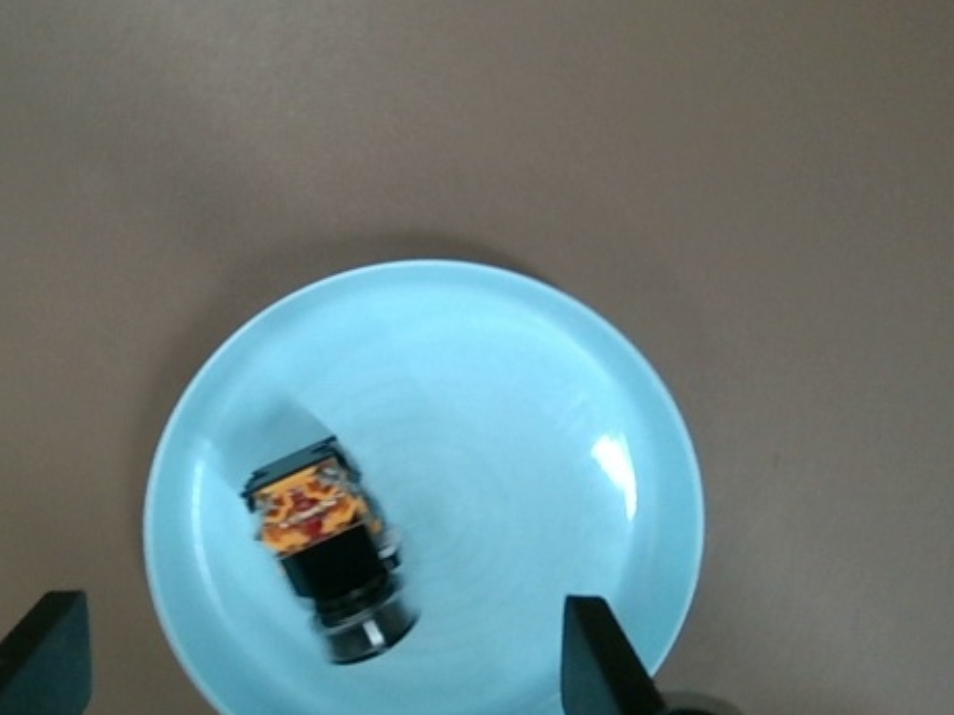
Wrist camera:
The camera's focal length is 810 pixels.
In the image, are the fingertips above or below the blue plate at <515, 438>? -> below
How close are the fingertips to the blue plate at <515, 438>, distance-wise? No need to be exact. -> 0.13 meters
